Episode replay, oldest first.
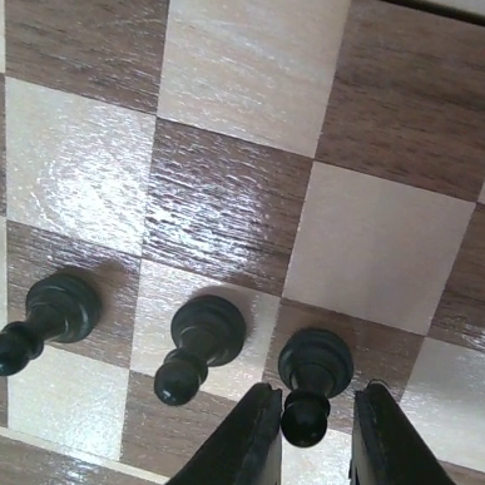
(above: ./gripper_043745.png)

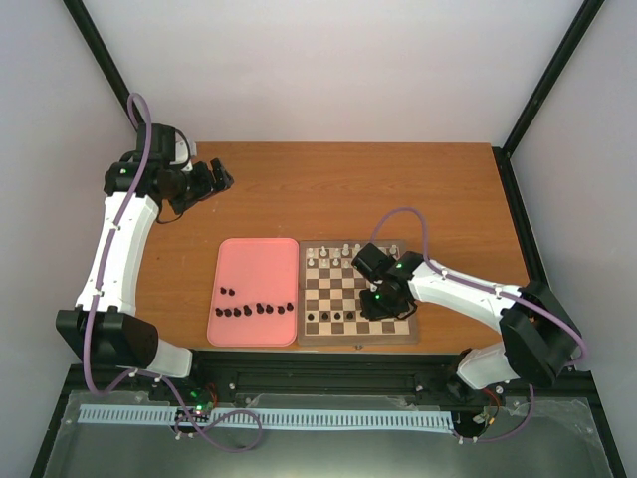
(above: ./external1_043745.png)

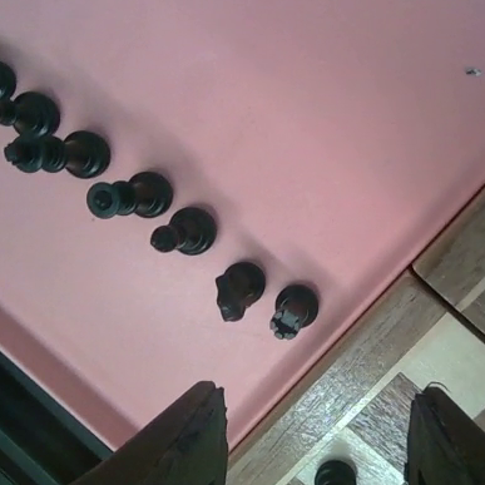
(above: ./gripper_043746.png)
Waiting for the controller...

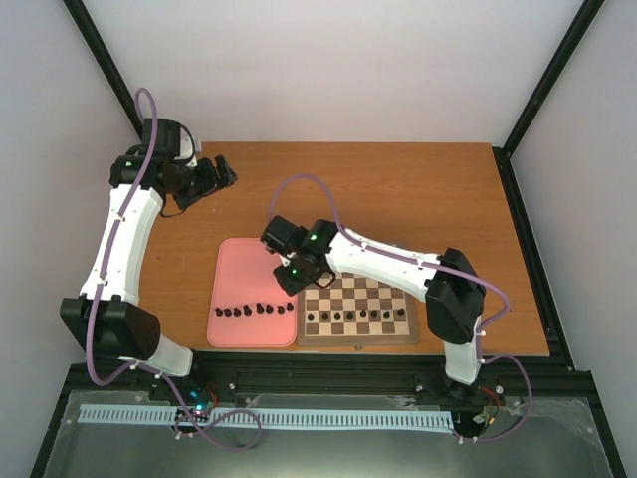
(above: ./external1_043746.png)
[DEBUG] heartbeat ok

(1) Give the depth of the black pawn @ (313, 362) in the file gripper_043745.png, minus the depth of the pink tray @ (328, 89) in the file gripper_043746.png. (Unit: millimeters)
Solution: -86 mm.
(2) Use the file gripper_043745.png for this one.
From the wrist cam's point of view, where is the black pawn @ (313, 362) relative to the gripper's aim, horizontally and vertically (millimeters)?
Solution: Left 2 mm; up 6 mm.
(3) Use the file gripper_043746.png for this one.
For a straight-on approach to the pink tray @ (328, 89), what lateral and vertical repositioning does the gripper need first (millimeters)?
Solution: Right 1 mm; up 42 mm.
